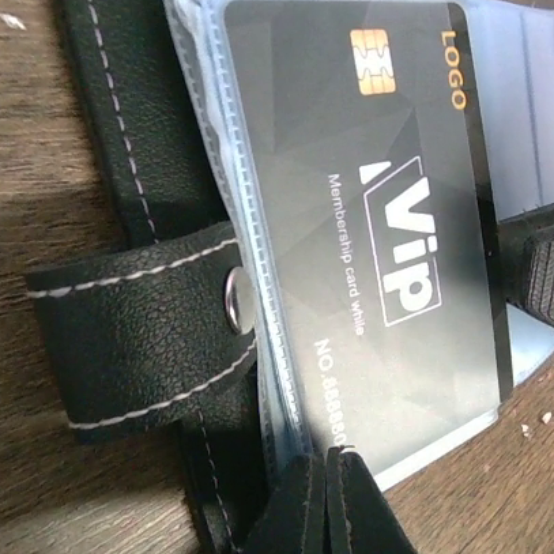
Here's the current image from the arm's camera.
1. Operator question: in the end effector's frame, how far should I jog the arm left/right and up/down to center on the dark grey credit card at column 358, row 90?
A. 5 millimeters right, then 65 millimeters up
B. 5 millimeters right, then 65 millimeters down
A.
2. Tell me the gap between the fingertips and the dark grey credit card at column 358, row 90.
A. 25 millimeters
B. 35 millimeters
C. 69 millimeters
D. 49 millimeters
C.
